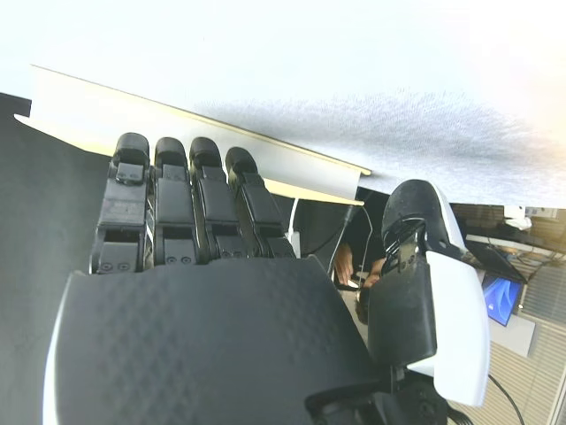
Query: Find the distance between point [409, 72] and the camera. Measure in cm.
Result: 8.2
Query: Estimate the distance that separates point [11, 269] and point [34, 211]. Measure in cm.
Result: 8.4
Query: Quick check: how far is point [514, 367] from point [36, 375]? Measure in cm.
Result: 233.9
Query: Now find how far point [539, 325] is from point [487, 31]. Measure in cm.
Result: 227.2
